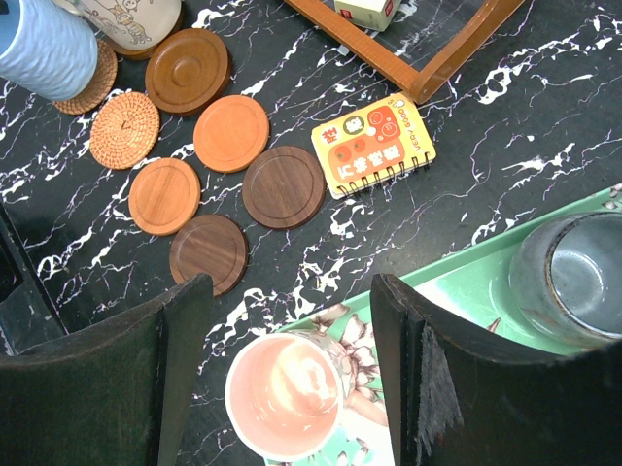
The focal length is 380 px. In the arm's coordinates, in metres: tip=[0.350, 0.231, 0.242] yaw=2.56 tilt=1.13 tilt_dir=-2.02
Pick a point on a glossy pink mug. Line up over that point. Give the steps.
Glossy pink mug: at (287, 393)
Where the gripper would land: (357, 307)
Offset right in the picture ≈ -0.068 m
Offset up in the picture ≈ -0.078 m
Picture right, in the arm's axes = (cos(yaw), sin(yaw)) = (cos(2.56), sin(2.56)) = (-0.836, 0.549)
Picture up, in the arm's axes = (-sin(yaw), cos(yaw)) = (-0.549, -0.836)
Move = offset right × picture right + offset up × picture up = -0.068 × (-0.836, 0.549) + (-0.078) × (-0.549, -0.836) = (0.100, 0.028) m
New position = tip + move = (0.350, 0.231) + (0.100, 0.028) = (0.450, 0.259) m
Distance to move = √(0.100² + 0.028²) = 0.104 m
Already lined up (within 0.02 m)? 0.104 ≥ 0.02, so no
